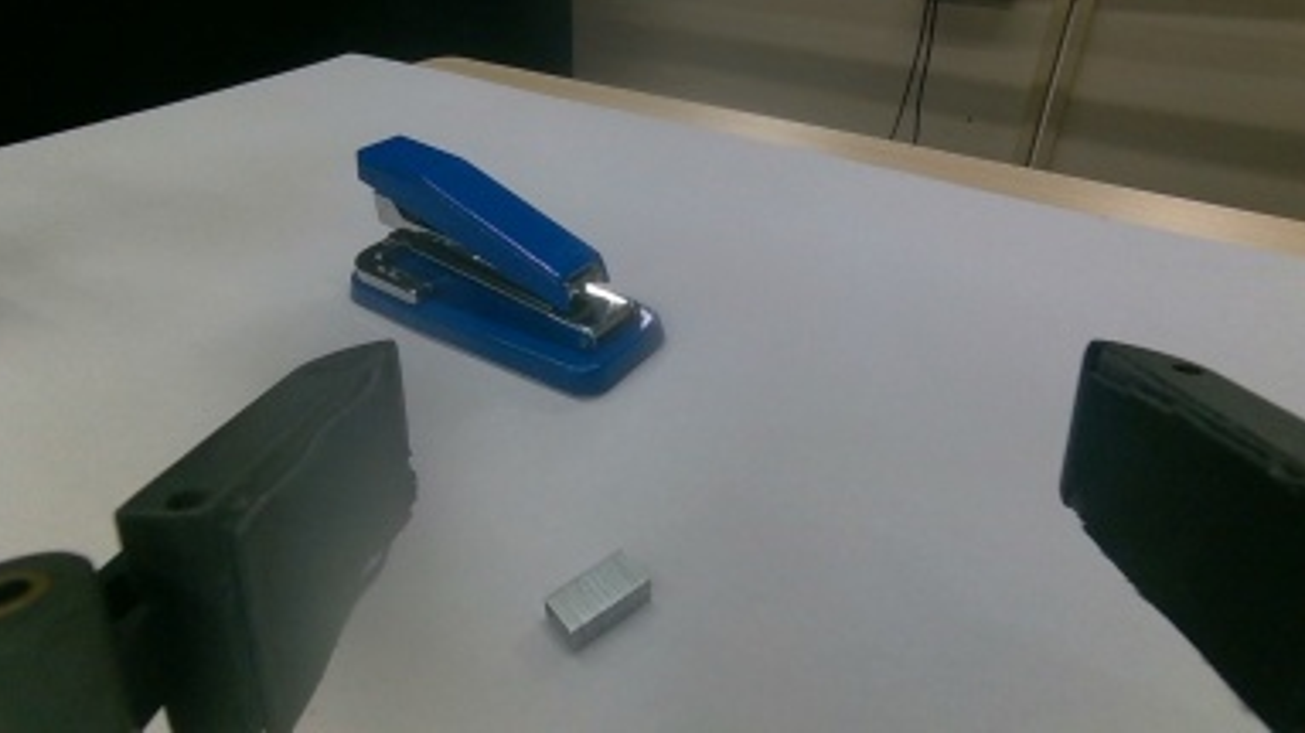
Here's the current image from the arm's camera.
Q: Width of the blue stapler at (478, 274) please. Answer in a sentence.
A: The width of the blue stapler at (478, 274) is 5.8 centimetres.
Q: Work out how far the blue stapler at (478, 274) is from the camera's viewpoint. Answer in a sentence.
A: Along the camera's viewing axis, the blue stapler at (478, 274) is 27.9 centimetres out.
